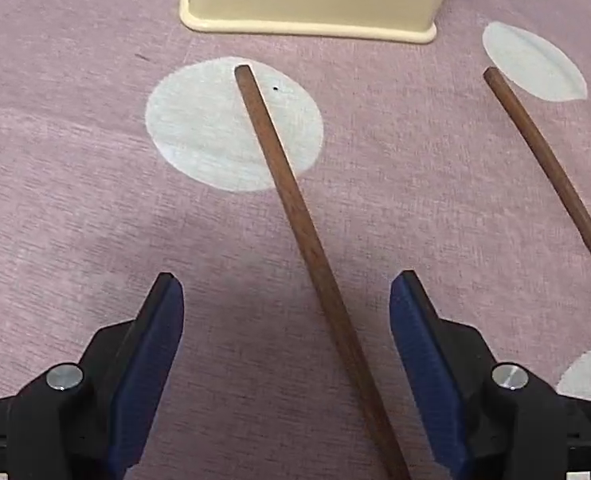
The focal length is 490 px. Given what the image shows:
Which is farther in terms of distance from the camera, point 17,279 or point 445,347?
point 17,279

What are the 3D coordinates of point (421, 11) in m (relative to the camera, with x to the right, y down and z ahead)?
(0.063, -0.110, 0.216)

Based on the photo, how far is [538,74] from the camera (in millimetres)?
238

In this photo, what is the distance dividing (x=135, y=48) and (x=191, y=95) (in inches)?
1.65

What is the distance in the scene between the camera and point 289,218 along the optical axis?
165mm

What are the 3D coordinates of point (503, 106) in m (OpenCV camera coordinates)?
(0.102, -0.062, 0.216)

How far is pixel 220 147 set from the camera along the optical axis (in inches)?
6.98

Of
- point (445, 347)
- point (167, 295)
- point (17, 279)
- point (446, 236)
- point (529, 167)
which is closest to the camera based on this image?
point (445, 347)

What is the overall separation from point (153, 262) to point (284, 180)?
54 millimetres

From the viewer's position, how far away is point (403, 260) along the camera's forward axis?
16.5cm

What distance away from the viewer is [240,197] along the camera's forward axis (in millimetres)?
168

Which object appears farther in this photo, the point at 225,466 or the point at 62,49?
the point at 62,49

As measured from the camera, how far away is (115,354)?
8.9 cm

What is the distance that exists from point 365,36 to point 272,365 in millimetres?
165

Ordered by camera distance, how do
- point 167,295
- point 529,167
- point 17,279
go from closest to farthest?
1. point 167,295
2. point 17,279
3. point 529,167

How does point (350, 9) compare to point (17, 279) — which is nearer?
point (17, 279)

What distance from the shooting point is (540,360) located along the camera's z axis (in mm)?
152

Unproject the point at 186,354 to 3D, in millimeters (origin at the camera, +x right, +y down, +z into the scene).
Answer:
(-31, 34, 138)

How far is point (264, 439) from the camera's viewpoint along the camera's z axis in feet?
0.42

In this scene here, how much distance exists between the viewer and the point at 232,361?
13.9 cm

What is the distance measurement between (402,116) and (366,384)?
0.12m

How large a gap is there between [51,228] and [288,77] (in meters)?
0.12

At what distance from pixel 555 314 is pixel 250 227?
11.6 centimetres
